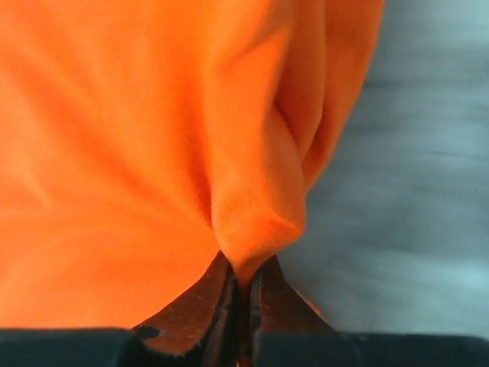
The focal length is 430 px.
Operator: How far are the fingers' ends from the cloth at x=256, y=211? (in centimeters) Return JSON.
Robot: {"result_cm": 3.4}
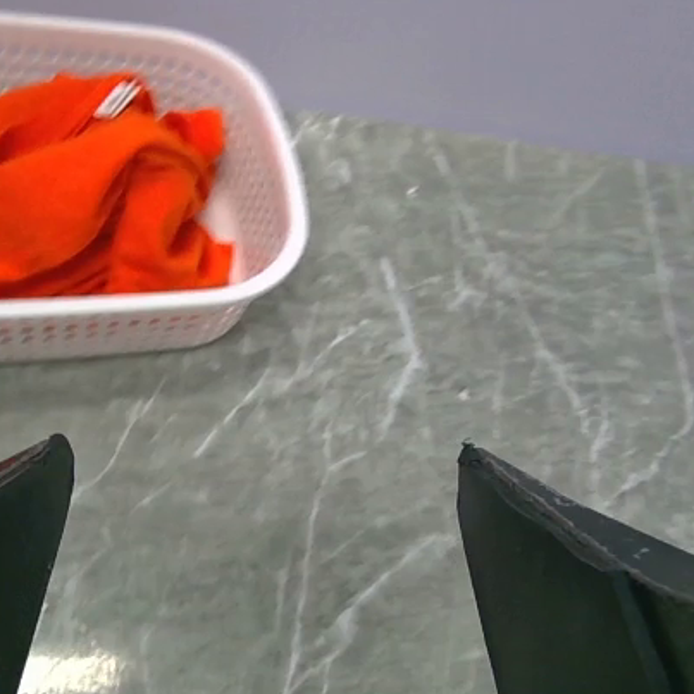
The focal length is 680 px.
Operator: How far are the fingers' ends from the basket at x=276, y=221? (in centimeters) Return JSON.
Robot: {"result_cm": 30.5}
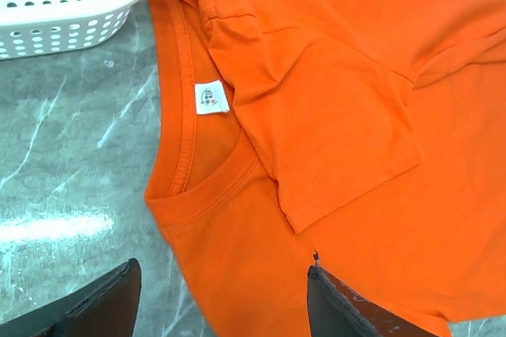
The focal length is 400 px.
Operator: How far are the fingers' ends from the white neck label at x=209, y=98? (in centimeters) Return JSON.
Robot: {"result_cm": 21.1}
